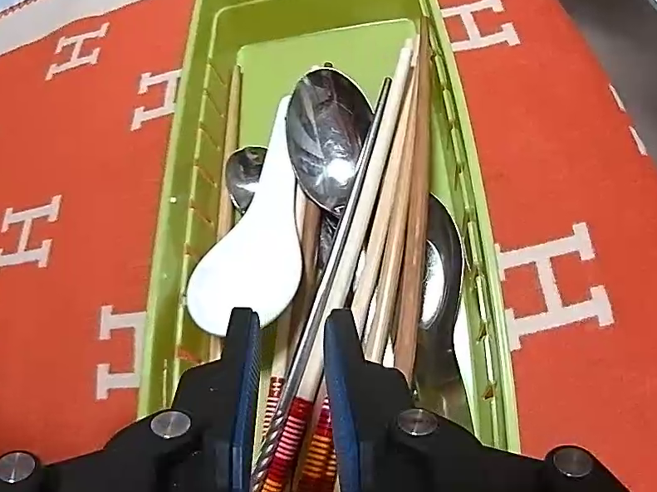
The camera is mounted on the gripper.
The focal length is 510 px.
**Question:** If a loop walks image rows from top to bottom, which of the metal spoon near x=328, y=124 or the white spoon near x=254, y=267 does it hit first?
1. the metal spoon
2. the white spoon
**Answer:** 1

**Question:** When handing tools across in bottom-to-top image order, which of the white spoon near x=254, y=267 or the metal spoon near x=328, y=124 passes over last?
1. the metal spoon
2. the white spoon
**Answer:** 1

